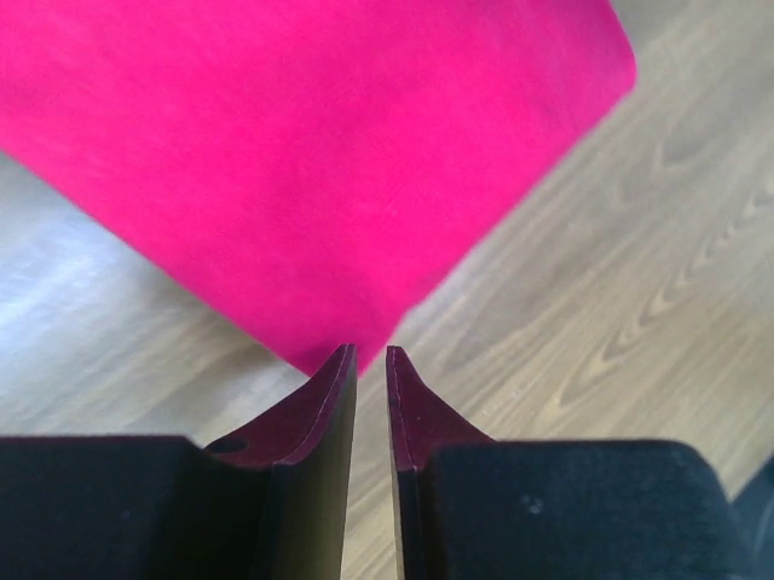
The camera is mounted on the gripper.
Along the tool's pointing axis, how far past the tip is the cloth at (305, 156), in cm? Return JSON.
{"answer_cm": 4.7}

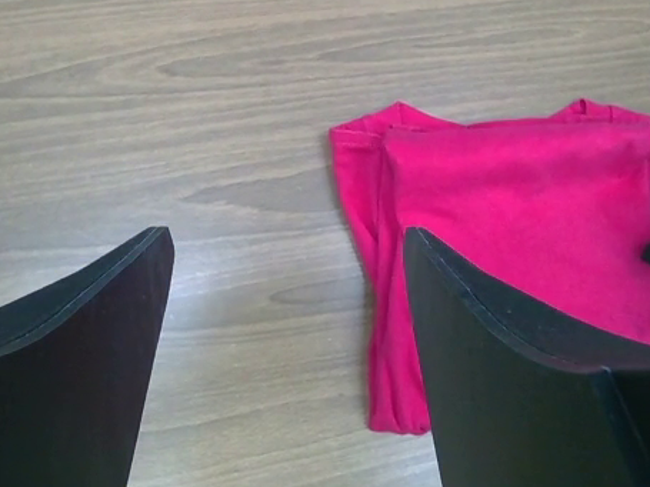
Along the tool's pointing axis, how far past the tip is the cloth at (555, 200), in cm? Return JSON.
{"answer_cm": 14.5}

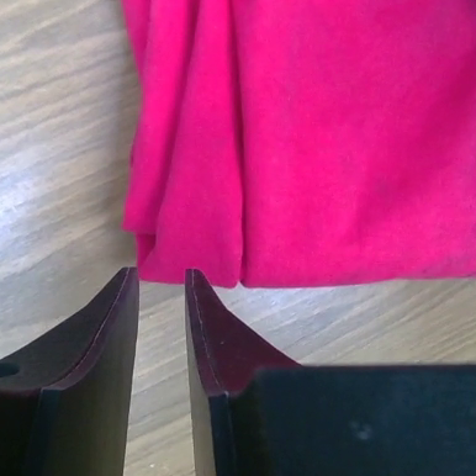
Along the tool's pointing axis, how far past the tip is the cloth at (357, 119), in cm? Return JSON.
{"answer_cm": 7.1}

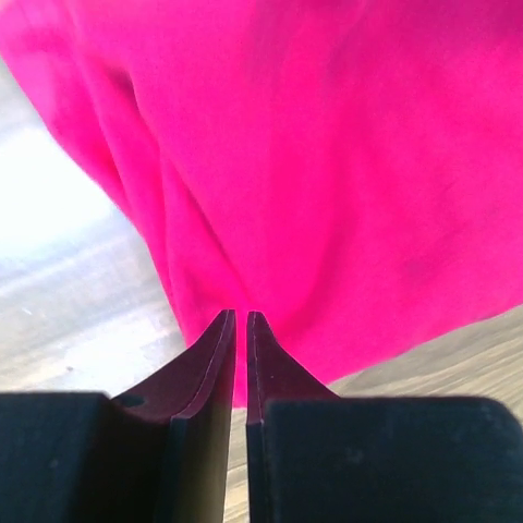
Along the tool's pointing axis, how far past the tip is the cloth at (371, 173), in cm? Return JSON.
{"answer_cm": 6.7}

